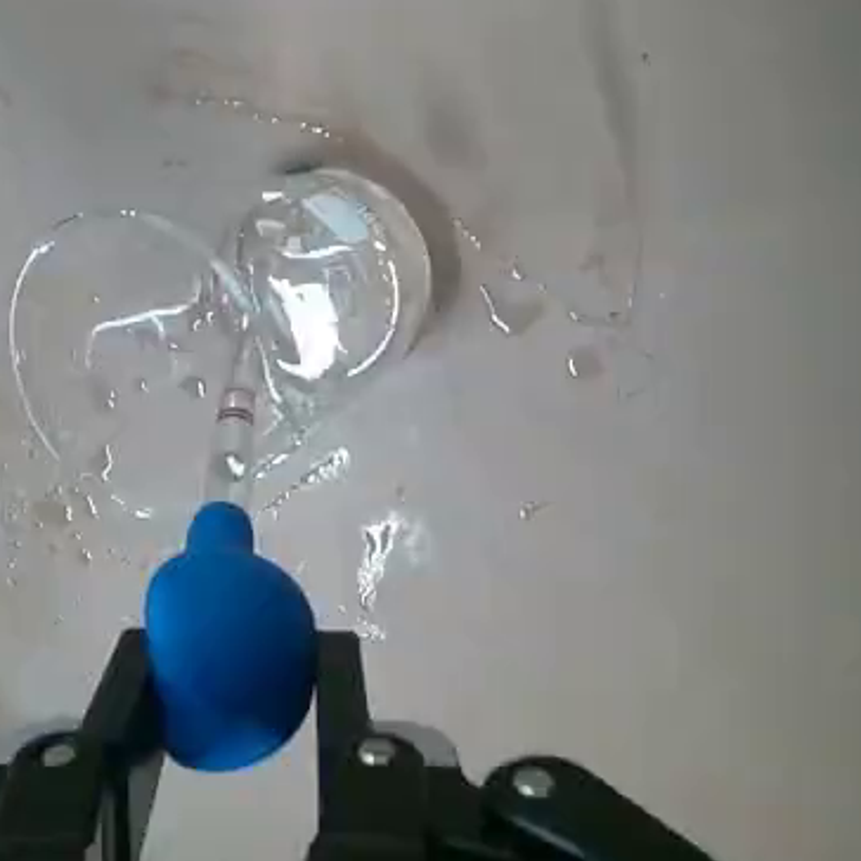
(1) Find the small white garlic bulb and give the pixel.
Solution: I can't find the small white garlic bulb in this picture.
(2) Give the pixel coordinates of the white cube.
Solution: This photo doesn't show any white cube.
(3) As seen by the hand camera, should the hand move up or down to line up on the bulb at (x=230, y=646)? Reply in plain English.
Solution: Up.
